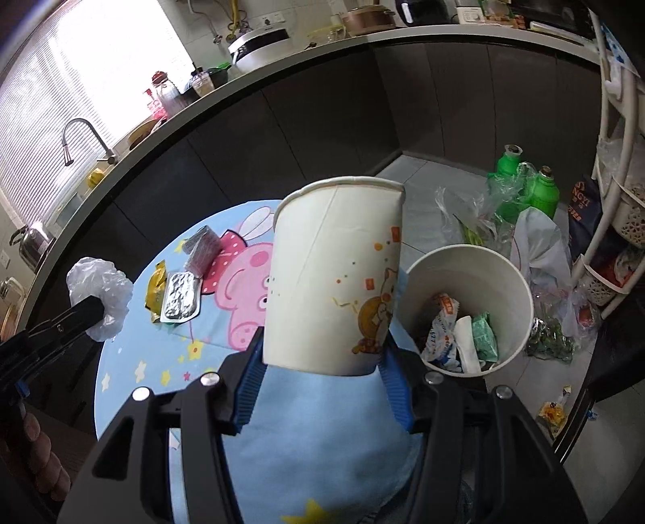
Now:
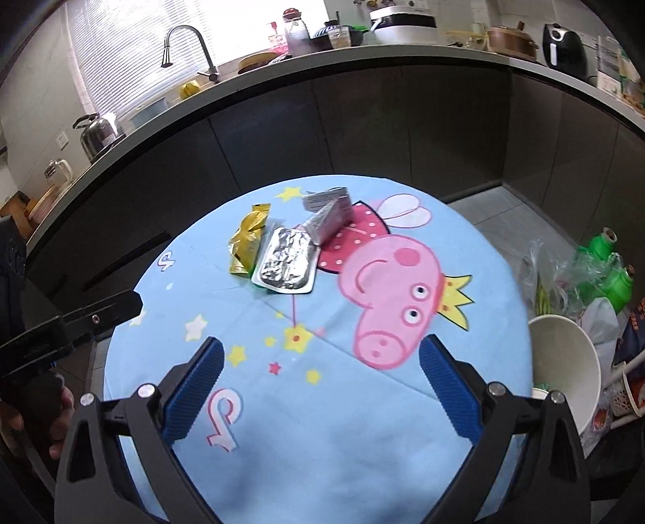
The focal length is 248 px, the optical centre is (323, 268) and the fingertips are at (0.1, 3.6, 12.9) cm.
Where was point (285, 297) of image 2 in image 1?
[185, 324]
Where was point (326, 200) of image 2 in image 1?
[196, 241]
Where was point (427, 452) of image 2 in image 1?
[296, 407]
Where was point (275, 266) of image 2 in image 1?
[173, 304]
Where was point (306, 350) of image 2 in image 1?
[202, 355]
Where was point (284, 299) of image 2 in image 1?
[185, 326]
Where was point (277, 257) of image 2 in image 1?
[173, 297]
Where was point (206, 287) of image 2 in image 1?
[140, 339]
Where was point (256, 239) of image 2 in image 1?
[161, 290]
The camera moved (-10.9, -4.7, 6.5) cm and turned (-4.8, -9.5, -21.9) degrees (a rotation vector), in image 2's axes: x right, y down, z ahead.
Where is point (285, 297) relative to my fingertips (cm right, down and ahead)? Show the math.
Same point in image 1: (185, 324)
Lens distortion: too large to triangulate
Estimated depth ≈ 26.6 cm
Right of the camera = (x - centre x) × depth / focal length = (285 - 323) × 26.6 / 248 = -4.1 cm
Down from the camera = (y - centre y) × depth / focal length = (297 - 268) × 26.6 / 248 = 3.1 cm
Offset = (right, down, depth) - fingertips = (-4.1, 3.1, 26.6) - (0.1, 3.6, 12.9) = (-4.2, -0.5, 13.7) cm
Would the fingertips close on that exact spot? no
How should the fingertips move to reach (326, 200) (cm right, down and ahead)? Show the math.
Same point in image 1: (196, 241)
Lens distortion: too large to triangulate
Estimated depth ≈ 31.3 cm
Right of the camera = (x - centre x) × depth / focal length = (326 - 323) × 31.3 / 248 = 0.4 cm
Down from the camera = (y - centre y) × depth / focal length = (200 - 268) × 31.3 / 248 = -8.6 cm
Offset = (right, down, depth) - fingertips = (0.4, -8.6, 31.3) - (0.1, 3.6, 12.9) = (0.3, -12.2, 18.4) cm
Would the fingertips close on that exact spot? no
